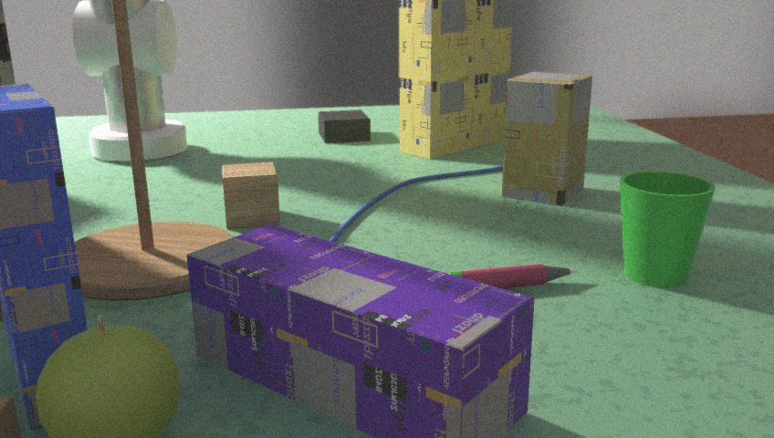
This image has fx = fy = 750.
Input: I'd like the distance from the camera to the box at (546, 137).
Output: 0.770 metres.
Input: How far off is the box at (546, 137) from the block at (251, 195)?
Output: 0.304 metres.
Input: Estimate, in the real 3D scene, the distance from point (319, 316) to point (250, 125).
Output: 0.836 metres.
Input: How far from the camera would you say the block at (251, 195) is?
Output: 0.717 metres.
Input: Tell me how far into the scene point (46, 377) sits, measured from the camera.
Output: 0.365 metres.
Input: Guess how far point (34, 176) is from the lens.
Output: 0.376 metres.
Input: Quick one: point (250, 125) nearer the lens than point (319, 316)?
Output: No.
